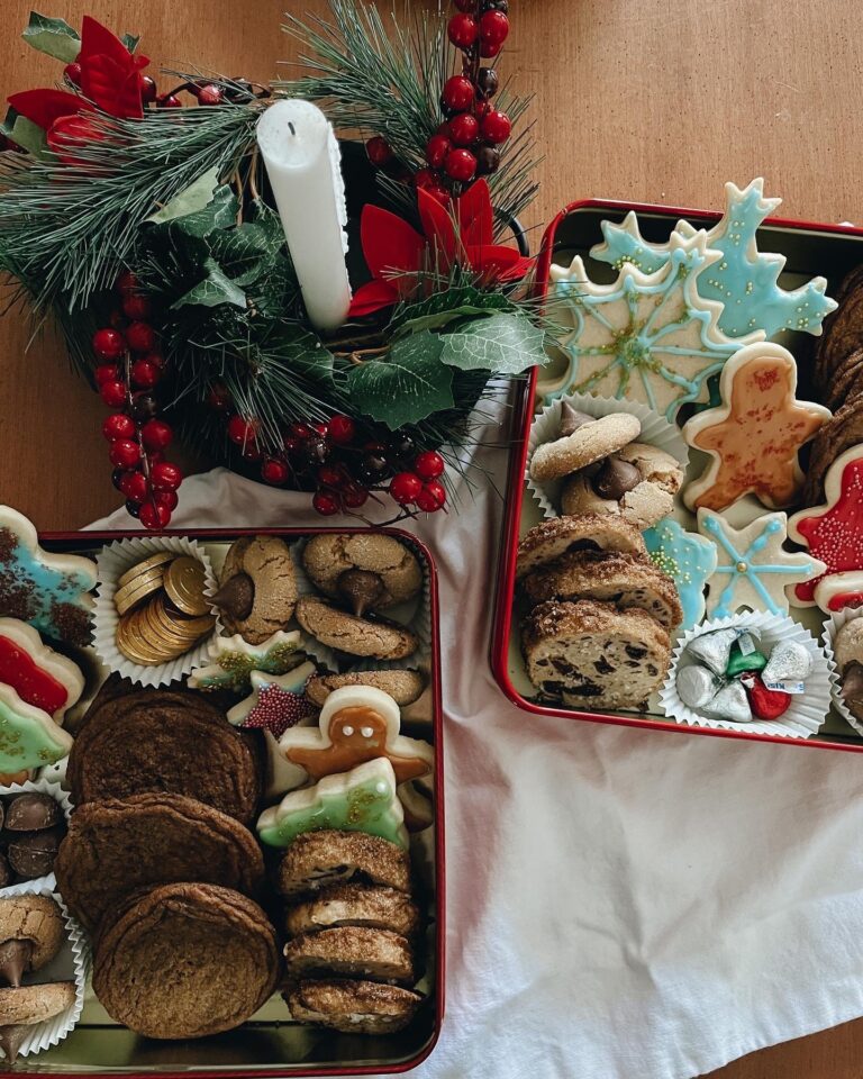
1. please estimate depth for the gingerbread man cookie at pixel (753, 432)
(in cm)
66.3 cm.
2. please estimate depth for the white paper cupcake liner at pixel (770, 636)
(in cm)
66.9 cm.
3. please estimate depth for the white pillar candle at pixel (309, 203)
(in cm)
51.6 cm.
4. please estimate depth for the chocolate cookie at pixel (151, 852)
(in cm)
61.7 cm.
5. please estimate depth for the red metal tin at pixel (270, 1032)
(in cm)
63.5 cm.
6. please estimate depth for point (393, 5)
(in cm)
67.7 cm.
